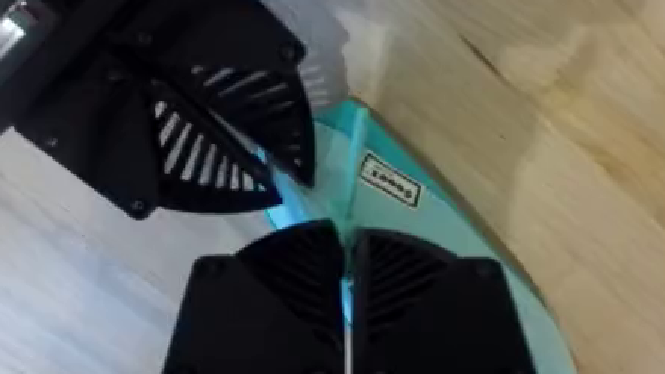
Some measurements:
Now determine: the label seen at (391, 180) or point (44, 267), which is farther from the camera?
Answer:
Point (44, 267)
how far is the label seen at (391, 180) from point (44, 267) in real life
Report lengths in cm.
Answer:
~22.7 centimetres
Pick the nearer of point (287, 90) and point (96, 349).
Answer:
Point (287, 90)
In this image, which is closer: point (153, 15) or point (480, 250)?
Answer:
Point (153, 15)
